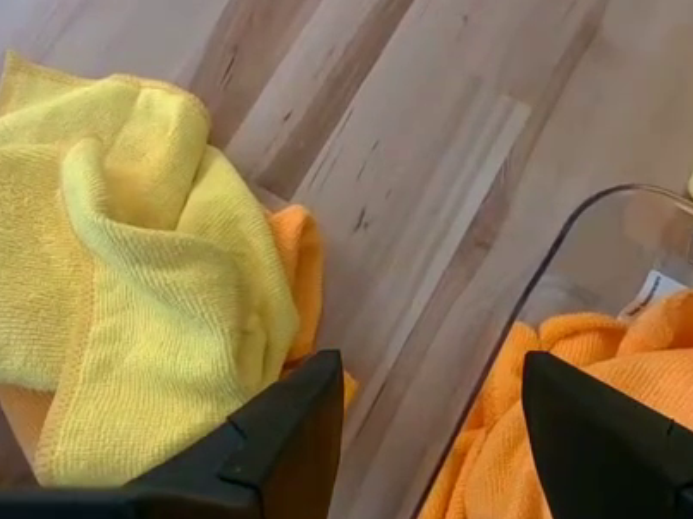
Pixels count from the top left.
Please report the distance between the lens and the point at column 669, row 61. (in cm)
The depth is 30.8 cm.
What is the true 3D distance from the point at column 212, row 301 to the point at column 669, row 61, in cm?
About 28.6 cm apart.
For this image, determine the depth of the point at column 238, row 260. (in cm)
Maybe 25.0 cm.
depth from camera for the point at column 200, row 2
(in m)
Approximately 0.321 m.
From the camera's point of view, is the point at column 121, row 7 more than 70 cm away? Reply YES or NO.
NO
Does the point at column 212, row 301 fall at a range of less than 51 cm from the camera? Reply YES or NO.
YES
